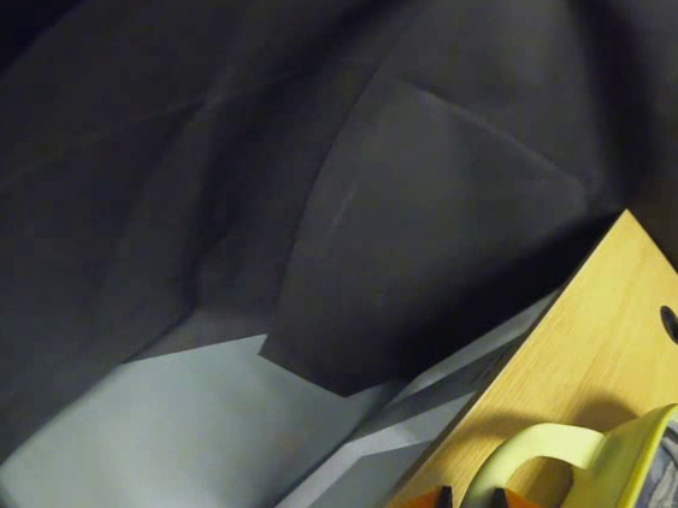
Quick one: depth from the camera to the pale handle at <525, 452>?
14.2 cm.

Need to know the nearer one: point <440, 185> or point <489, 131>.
Point <489, 131>.

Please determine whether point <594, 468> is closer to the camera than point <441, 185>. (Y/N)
Y.

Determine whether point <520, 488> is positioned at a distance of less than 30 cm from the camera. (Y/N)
Y.

